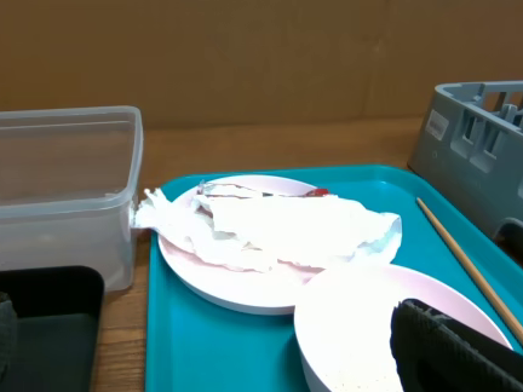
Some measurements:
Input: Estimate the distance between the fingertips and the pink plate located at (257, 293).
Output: approx. 223 mm
